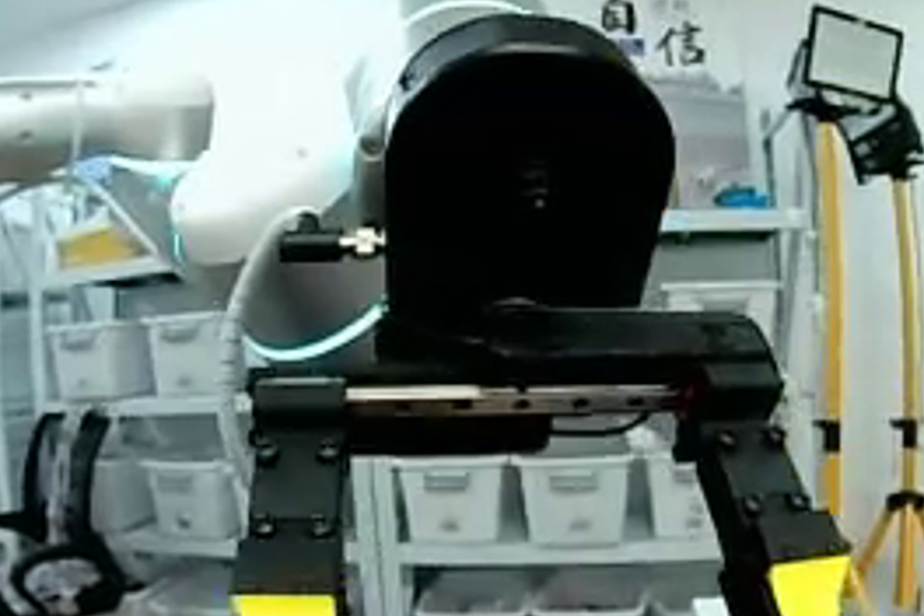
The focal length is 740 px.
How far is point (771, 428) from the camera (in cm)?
17.6
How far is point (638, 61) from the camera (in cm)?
225.5
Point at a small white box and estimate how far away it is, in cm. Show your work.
Pixel: (456, 498)
Edge pixels: (404, 498), (502, 498)
Size in pixels = 502 - 404 = 98 px
Real size ≈ 25.6 cm
Depth = focal length * real size / size in pixels = 740 * 25.6 / 98 = 193.3 cm
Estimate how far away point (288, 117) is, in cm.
31.1
